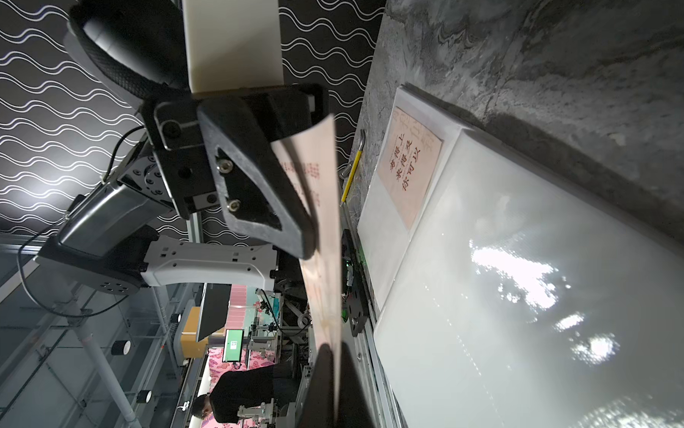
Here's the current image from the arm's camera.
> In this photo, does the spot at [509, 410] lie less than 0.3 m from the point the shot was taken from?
Yep.
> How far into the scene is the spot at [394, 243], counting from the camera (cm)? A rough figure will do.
About 32 cm.
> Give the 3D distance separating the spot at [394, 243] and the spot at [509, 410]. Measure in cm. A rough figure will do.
It's about 19 cm.
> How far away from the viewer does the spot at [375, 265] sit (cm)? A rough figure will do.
Somewhere near 37 cm.
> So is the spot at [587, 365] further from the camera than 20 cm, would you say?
Nope.
